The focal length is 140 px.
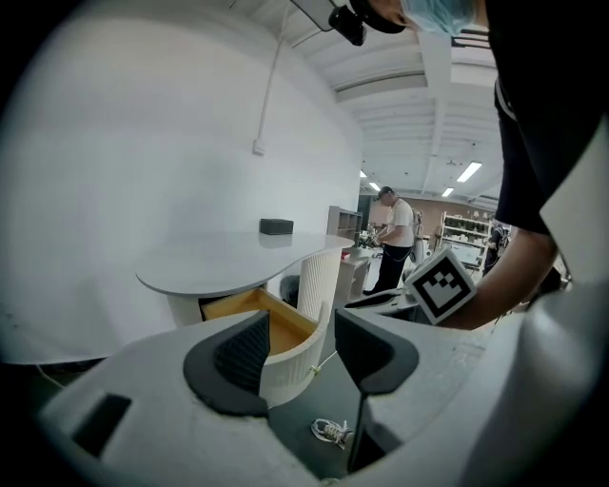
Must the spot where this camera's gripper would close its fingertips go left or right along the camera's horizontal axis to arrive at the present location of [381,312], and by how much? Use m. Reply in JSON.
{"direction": "right", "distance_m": 0.094}

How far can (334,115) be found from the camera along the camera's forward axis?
55.96 inches

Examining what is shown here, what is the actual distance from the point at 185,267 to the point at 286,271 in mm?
993

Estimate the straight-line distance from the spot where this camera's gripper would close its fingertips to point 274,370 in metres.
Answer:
0.191

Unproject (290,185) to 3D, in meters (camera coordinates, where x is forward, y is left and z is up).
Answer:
(1.131, 0.123, 0.468)

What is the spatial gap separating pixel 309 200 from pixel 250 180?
25.10 inches

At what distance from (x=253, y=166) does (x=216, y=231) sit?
0.475 m

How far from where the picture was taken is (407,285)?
14.1cm

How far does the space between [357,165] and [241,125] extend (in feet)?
6.604

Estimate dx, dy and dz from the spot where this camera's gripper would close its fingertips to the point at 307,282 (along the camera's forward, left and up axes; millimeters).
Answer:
(903, -8, -238)

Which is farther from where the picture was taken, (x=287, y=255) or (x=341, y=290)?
(x=341, y=290)

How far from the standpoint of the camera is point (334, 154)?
155.9 cm

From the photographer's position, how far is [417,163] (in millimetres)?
2971

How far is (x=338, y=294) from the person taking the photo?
165.8cm

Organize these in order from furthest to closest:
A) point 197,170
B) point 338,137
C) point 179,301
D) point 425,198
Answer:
point 425,198, point 338,137, point 197,170, point 179,301

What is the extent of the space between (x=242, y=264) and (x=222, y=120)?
84.7 centimetres

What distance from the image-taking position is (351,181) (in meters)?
2.053

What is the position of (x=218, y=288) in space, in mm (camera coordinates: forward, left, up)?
(261, 179, -95)

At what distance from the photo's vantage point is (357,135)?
2009mm

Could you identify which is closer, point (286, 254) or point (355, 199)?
point (286, 254)

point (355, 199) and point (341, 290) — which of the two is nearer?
point (341, 290)

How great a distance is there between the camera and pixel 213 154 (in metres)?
0.634

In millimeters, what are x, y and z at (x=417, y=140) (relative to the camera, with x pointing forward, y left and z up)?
(2043, -2203, 2029)

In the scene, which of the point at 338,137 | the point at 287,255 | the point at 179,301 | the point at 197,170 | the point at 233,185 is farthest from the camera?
the point at 338,137

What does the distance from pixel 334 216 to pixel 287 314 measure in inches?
54.13

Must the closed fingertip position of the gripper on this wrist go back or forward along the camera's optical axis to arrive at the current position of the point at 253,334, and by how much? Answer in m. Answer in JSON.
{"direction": "back", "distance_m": 0.022}

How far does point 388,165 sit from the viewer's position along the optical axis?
3.681 m
